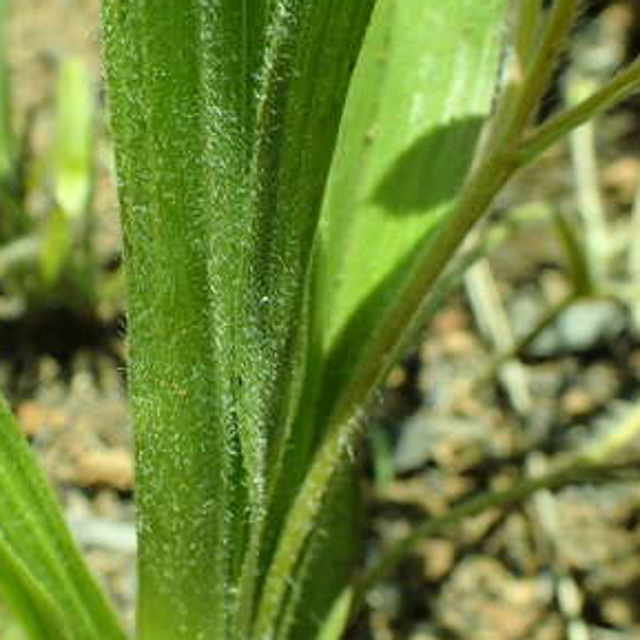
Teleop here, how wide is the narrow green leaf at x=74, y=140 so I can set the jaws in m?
About 0.008m
